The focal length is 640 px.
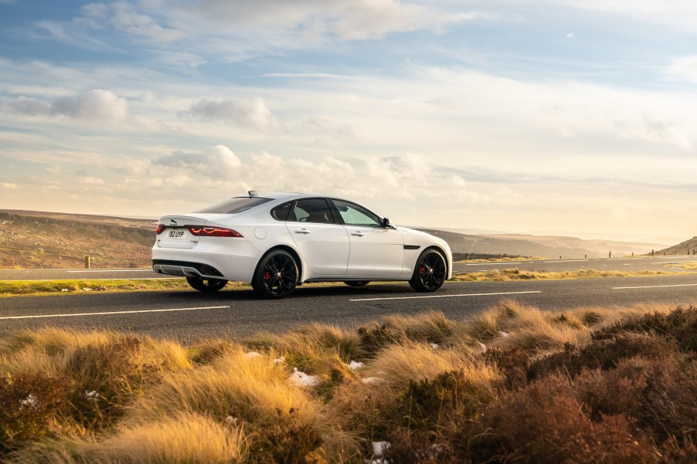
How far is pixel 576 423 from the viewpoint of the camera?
2.82m

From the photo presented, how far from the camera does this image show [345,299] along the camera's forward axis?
10820 millimetres

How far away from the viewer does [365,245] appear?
11.3 metres

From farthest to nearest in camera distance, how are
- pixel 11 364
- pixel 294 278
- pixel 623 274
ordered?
pixel 623 274 → pixel 294 278 → pixel 11 364

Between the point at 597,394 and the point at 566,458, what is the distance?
0.84 m

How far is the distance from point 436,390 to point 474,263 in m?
30.2

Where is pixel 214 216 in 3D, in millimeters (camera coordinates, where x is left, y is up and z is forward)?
(2117, 244, 10078)

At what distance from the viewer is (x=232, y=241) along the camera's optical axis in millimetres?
9719

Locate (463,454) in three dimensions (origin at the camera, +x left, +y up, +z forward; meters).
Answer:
(-0.53, -1.03, 2.96)

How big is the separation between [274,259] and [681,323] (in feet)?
19.5

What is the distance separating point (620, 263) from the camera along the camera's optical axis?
37094 millimetres

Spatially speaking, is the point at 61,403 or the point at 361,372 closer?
the point at 61,403

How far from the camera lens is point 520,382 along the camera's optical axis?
4.15 meters

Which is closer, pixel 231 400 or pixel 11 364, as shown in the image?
pixel 231 400

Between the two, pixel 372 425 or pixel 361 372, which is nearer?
pixel 372 425

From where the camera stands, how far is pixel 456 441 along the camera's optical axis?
3.08 m

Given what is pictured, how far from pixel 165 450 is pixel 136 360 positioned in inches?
80.0

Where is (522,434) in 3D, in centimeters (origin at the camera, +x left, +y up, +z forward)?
(-78, -91, 286)

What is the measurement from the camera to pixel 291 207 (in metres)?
10.6

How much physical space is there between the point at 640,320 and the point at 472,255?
154 ft

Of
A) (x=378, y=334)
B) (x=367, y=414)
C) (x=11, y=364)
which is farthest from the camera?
(x=378, y=334)

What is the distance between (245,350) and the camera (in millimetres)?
5984

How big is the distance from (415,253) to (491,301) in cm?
169
